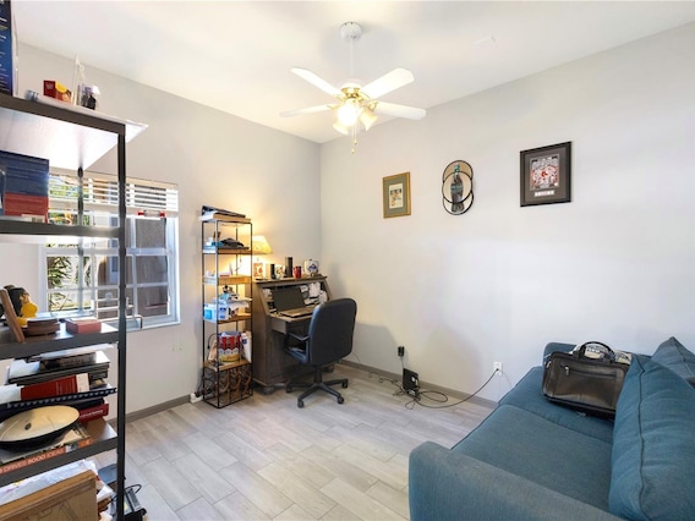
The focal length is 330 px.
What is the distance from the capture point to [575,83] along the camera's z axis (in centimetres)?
248

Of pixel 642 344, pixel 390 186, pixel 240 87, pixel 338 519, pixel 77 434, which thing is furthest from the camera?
pixel 390 186

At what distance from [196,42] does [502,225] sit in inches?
109

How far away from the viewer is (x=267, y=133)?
12.8 ft

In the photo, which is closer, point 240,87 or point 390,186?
point 240,87

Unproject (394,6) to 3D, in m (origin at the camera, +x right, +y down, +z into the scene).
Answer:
(0.28, -1.51, 1.95)

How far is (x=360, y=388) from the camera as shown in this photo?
11.4ft

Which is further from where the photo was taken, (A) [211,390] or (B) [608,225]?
(A) [211,390]

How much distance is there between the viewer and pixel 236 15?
2061mm

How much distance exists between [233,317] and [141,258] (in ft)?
3.16

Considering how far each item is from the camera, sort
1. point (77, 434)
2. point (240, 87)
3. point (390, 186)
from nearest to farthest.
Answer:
point (77, 434) → point (240, 87) → point (390, 186)

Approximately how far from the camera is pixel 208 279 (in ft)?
10.6

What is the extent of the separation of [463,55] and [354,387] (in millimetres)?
3184

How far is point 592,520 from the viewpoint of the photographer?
31.9 inches

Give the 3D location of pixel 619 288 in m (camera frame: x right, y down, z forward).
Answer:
(1.98, 0.20, 2.31)

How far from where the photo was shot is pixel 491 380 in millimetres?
2940

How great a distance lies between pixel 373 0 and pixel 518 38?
1078mm

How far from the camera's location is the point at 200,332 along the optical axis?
3.31 meters

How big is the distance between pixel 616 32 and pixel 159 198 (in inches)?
149

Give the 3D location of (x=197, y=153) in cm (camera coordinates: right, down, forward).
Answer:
(-145, -104, 329)

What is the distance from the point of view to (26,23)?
2.18 meters

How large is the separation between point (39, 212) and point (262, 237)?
2529mm

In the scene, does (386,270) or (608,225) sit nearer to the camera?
(608,225)
